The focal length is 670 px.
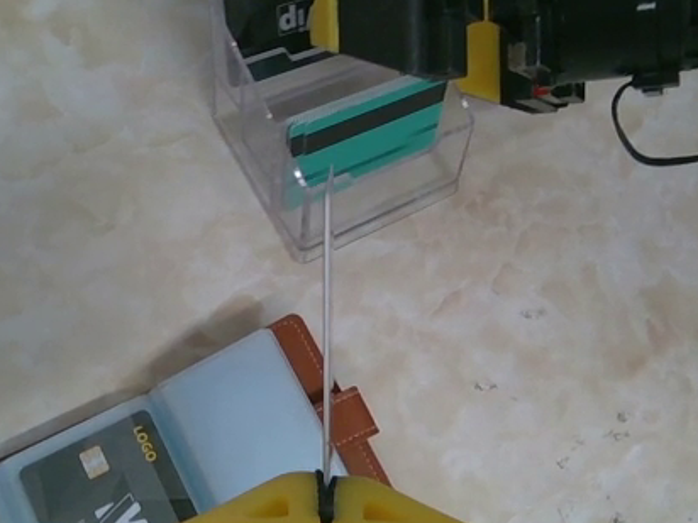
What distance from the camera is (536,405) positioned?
13.44 inches

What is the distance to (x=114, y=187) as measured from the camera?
1.051ft

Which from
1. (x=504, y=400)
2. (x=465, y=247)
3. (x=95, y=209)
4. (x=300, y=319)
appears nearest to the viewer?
(x=300, y=319)

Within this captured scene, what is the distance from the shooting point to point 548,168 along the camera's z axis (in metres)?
0.402

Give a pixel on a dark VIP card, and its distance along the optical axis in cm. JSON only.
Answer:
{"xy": [105, 493], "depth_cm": 25.7}

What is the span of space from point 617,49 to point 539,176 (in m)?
0.142

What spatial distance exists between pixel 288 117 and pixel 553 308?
0.579 feet

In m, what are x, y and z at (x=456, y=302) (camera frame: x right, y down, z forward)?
(0.056, 0.021, 0.351)

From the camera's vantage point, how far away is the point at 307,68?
12.46 inches

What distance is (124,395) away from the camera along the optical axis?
0.940 feet

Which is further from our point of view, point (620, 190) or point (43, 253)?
point (620, 190)

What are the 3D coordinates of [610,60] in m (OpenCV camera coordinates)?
(0.102, -0.078, 0.263)

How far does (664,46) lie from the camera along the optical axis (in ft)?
0.823

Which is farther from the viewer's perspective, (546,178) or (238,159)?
(546,178)

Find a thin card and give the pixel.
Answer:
(327, 332)

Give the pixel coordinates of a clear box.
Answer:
(300, 205)

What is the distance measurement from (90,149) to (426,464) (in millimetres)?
223

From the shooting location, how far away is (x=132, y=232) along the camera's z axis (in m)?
0.315

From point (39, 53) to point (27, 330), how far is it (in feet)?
0.484

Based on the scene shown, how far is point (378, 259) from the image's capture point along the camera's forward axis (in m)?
0.347
